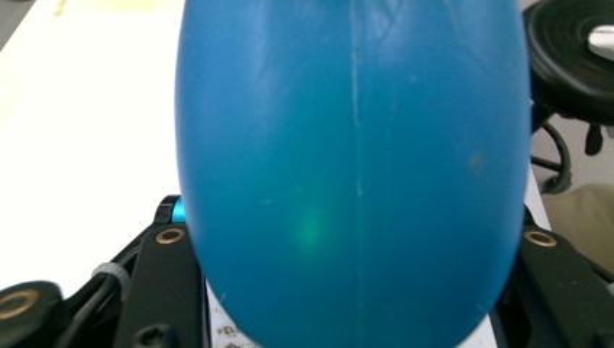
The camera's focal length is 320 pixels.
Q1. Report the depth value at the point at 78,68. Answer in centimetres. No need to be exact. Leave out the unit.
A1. 35

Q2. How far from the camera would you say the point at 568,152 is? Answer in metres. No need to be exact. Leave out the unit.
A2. 0.86

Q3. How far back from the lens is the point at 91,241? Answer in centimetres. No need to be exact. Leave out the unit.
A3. 26

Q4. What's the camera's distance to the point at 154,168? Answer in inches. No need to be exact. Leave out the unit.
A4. 11

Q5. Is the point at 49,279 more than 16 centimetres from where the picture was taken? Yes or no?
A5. Yes

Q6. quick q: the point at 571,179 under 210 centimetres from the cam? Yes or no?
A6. Yes

